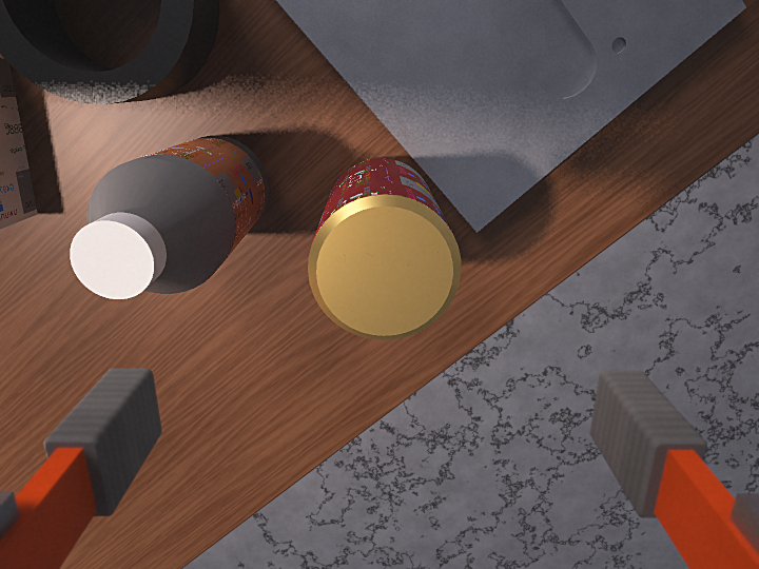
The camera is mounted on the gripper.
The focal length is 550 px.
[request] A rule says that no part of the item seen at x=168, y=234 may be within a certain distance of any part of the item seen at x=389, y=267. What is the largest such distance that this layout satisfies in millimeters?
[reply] 37 mm.
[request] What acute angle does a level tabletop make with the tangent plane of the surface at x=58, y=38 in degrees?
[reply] 90 degrees.
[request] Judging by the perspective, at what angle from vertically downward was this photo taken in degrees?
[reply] 20 degrees.
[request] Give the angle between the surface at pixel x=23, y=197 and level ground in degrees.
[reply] 90 degrees.
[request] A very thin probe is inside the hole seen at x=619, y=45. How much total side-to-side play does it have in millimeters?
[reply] 8 mm.
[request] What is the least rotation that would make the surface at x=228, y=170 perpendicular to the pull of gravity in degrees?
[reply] 90 degrees.
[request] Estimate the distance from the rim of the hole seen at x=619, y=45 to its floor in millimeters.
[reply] 3 mm.
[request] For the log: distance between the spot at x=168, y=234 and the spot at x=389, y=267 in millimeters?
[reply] 89 mm.
